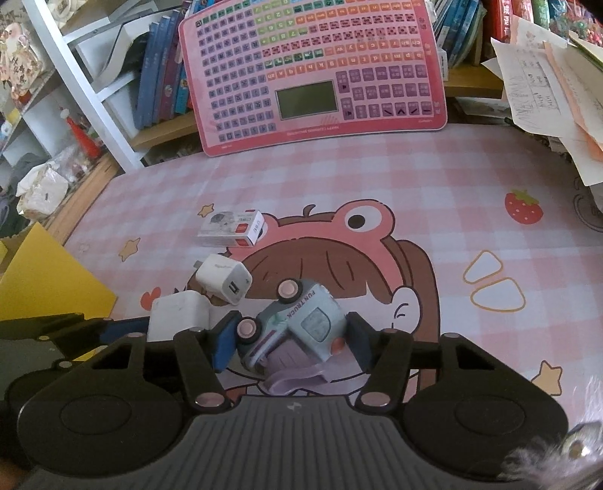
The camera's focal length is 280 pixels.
depth check: the pink keyboard toy seen at (312, 71) vs the spot seen at (298, 378), which is farther
Return JSON. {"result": "pink keyboard toy"}
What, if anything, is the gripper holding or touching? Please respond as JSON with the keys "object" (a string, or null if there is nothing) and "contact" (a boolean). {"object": "toy vehicle", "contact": true}
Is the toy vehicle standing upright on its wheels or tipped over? Tipped over
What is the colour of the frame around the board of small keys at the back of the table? Pink
Are the camera and the pale blue toy truck seen at (301, 323) more than 30 centimeters apart? Return JSON. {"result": false}
